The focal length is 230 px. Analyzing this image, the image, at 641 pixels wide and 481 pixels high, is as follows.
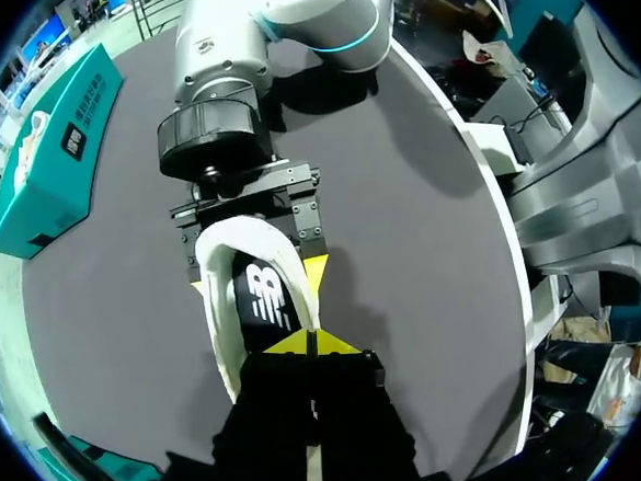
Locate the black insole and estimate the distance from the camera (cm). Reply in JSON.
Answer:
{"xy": [267, 299], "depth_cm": 18.4}

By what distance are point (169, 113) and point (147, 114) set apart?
5.5cm

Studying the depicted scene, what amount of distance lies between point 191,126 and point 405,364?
287 mm

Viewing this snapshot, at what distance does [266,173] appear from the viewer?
0.17m

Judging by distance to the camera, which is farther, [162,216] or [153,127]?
[153,127]

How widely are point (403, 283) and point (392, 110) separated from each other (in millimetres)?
254

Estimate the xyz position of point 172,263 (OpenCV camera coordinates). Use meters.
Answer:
(-0.167, 0.025, 0.223)

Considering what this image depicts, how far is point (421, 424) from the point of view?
204mm

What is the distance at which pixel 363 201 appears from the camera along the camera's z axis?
10.22 inches

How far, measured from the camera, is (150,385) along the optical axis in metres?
0.18

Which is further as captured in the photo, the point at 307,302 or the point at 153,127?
the point at 153,127

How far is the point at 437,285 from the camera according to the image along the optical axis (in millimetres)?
246

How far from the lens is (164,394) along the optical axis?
18.4cm

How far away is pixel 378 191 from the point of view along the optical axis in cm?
26.4

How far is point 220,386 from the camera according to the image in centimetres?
19.8

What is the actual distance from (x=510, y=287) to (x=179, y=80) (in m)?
0.47

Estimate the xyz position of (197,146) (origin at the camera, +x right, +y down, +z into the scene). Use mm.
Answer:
(-66, -51, 105)

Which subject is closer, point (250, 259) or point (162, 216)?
point (250, 259)
